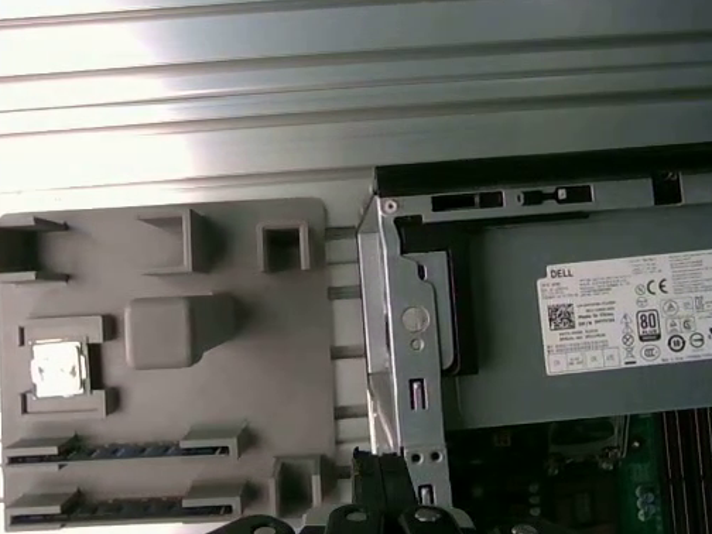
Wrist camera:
The straight-line distance between the cpu seen at x=60, y=370 and the grey tray seen at x=300, y=341 is 15.3 centimeters.
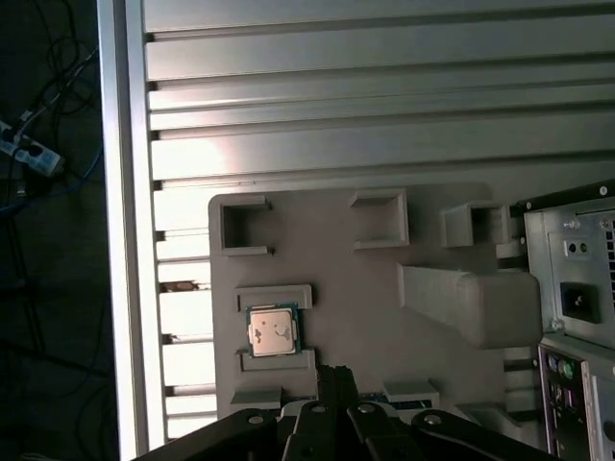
The straight-line distance between the cpu seen at x=274, y=331 and the spot at x=93, y=386 is 109.3 centimeters.
